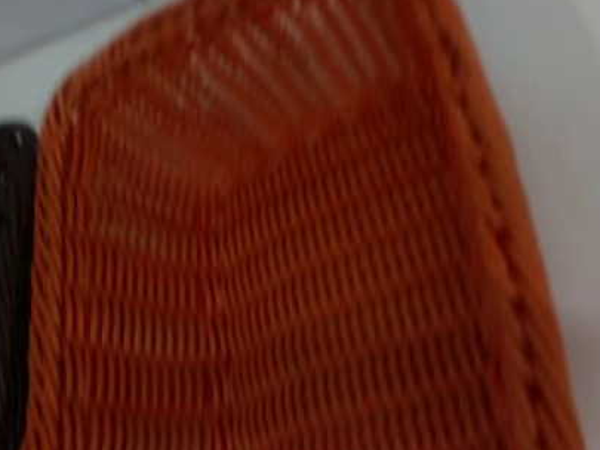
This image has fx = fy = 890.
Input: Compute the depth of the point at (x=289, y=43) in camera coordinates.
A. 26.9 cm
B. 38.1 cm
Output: B.
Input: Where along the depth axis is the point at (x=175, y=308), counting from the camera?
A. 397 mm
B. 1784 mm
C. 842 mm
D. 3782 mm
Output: A.
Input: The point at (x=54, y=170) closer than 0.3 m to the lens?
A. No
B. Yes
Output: A.
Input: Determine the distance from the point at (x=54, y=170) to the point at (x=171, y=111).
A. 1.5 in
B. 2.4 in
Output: B.
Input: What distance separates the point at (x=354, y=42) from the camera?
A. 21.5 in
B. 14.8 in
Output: B.
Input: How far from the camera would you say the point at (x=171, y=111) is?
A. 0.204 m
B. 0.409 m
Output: B.
